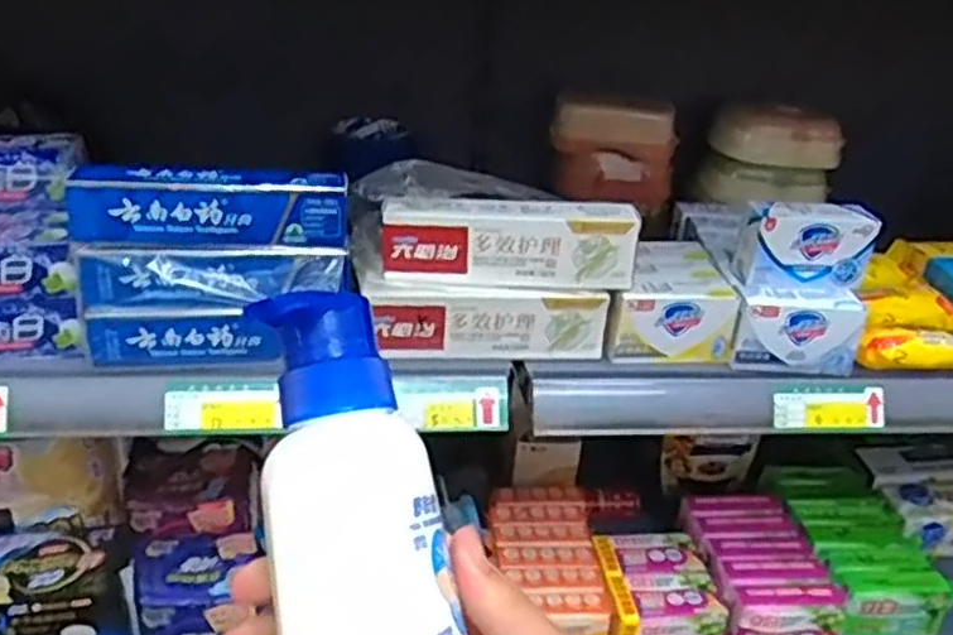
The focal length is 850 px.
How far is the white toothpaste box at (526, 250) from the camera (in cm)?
65.1
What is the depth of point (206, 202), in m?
0.58
